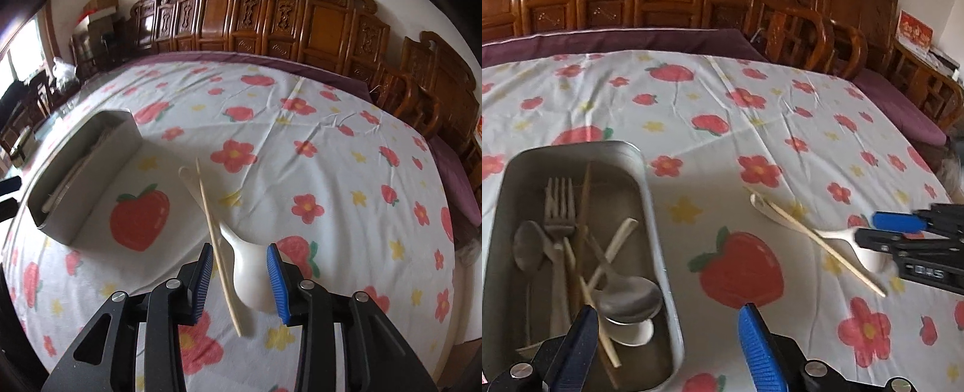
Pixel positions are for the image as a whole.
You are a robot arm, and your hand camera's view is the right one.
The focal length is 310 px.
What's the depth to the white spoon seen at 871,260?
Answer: 28.8 centimeters
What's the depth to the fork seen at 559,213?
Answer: 23.6 centimeters
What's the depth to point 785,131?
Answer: 44.0 centimeters
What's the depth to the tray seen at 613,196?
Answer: 28.0 centimeters
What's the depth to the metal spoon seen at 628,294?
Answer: 18.3 centimeters
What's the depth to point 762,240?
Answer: 29.0 centimeters
